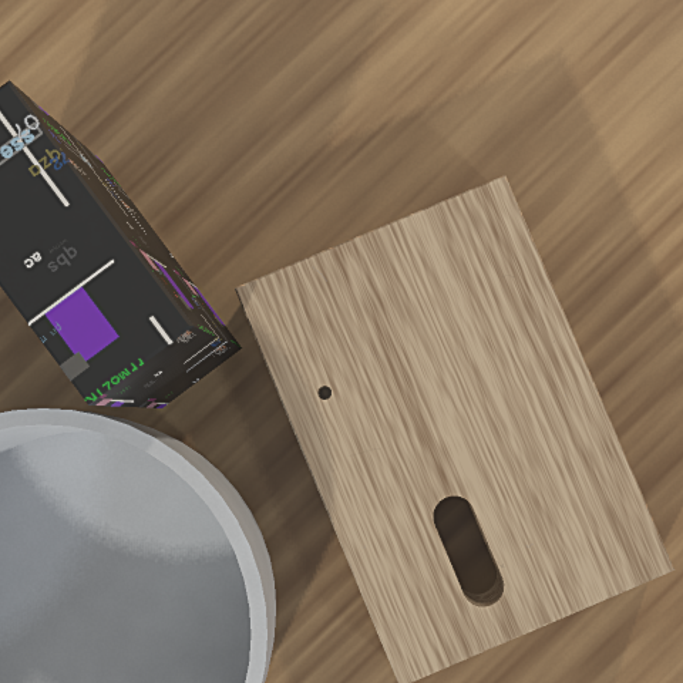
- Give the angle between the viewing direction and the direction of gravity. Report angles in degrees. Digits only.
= 4
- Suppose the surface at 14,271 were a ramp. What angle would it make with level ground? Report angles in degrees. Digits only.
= 0
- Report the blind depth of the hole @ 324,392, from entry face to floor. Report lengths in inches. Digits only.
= 0.3
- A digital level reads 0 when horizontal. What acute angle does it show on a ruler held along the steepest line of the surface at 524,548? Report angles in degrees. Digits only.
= 0
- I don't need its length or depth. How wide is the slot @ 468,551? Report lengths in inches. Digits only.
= 0.5
